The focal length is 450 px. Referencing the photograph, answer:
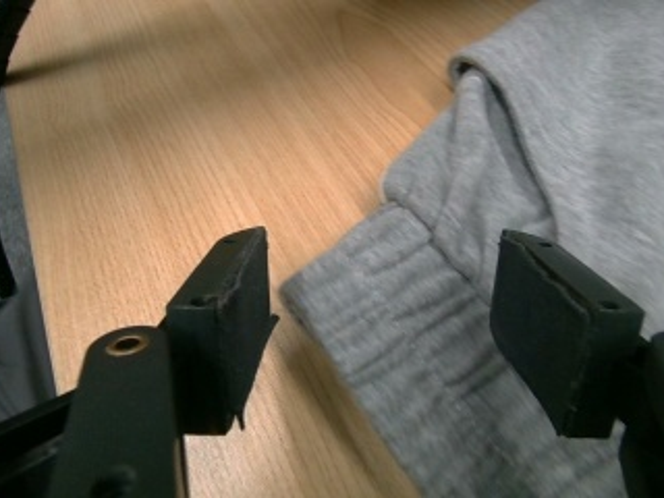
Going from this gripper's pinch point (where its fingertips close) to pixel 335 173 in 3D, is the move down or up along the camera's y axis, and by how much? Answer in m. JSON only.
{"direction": "up", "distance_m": 0.031}

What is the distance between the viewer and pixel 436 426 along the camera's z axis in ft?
0.281

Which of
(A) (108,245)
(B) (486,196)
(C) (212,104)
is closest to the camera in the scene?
(B) (486,196)

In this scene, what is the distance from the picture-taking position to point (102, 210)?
14.9 cm

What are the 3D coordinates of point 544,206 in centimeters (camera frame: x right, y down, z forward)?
(5.3, -1.1, 11.0)

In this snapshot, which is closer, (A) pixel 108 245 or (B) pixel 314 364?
(B) pixel 314 364

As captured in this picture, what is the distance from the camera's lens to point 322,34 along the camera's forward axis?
7.46 inches

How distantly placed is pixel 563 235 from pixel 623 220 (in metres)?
0.016

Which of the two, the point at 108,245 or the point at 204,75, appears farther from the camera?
the point at 204,75

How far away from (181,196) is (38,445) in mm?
98

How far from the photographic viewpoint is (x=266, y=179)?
0.150m

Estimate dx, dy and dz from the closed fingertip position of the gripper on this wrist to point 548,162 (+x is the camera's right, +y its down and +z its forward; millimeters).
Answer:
(44, -29, 2)

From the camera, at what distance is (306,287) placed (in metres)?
0.126

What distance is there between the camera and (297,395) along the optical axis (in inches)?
4.40

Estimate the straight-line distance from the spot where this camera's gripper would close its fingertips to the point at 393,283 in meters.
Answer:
0.008

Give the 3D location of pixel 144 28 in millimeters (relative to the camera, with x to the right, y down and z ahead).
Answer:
(-83, -98, 201)

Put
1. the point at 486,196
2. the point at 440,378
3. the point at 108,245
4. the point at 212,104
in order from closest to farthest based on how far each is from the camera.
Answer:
the point at 440,378, the point at 486,196, the point at 108,245, the point at 212,104

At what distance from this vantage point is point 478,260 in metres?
0.100

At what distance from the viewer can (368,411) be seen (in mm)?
106

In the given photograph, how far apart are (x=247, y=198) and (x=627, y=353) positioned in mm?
112

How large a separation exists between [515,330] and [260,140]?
110 mm

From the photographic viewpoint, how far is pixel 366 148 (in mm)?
153

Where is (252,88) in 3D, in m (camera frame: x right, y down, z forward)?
(-0.031, -0.062, 0.174)

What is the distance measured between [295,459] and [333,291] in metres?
0.043

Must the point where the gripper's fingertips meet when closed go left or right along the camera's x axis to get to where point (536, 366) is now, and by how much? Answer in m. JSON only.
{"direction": "right", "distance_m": 0.023}

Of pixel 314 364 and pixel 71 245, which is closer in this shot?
pixel 314 364
